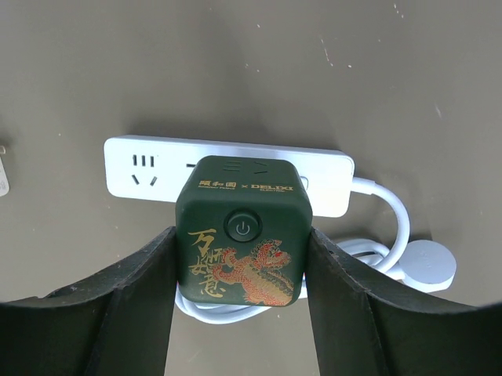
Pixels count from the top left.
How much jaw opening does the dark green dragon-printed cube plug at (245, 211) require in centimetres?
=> About 5.3 cm
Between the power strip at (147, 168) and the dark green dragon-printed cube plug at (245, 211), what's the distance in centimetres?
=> About 12.4 cm
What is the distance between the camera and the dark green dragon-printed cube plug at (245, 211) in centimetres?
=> About 11.9 cm
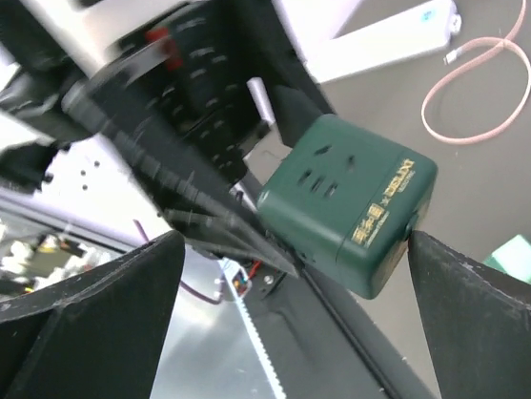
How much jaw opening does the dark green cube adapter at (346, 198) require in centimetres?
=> About 5.9 cm
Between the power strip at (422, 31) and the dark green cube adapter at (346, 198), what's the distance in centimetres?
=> About 52.2 cm
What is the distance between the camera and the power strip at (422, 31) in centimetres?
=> About 57.4 cm
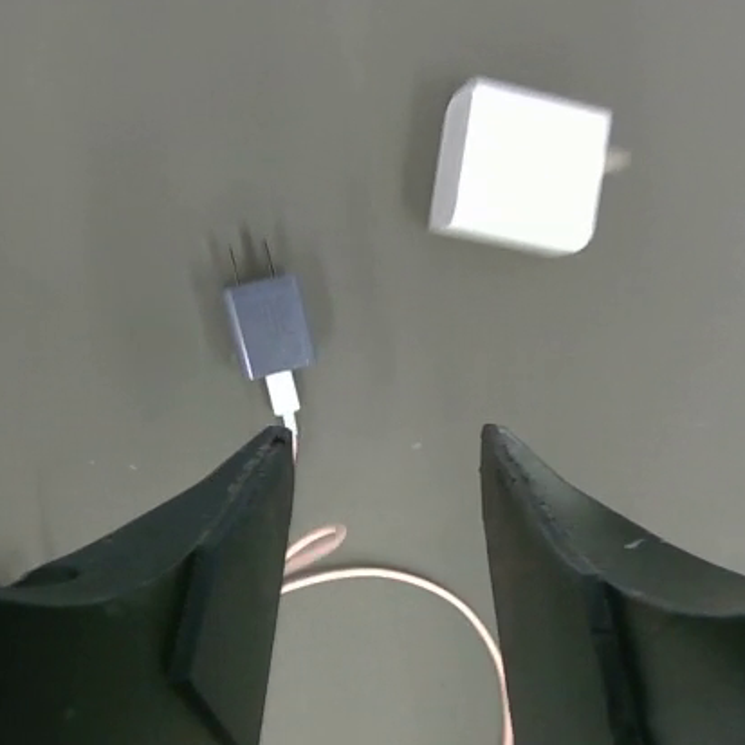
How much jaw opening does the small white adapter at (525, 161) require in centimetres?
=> About 6.2 cm
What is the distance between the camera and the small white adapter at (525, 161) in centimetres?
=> About 26.3 cm
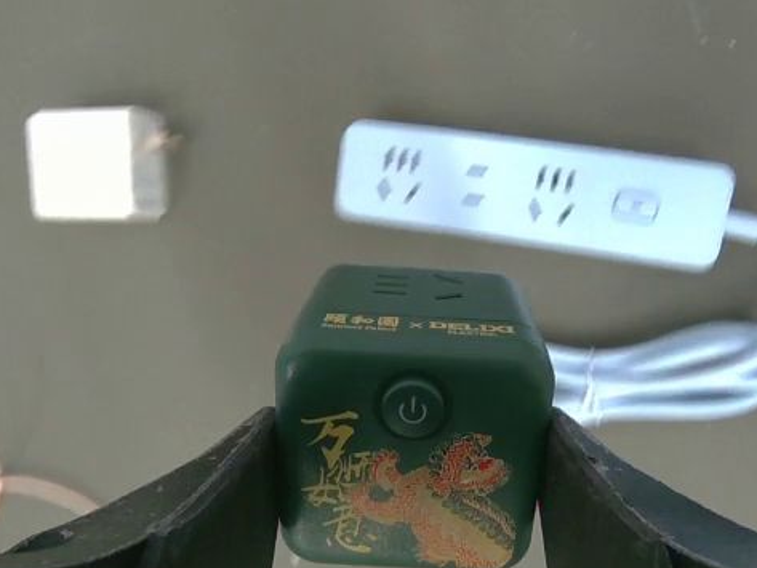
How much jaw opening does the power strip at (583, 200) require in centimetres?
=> About 4.7 cm
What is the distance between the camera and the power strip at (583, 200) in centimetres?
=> About 27.7 cm
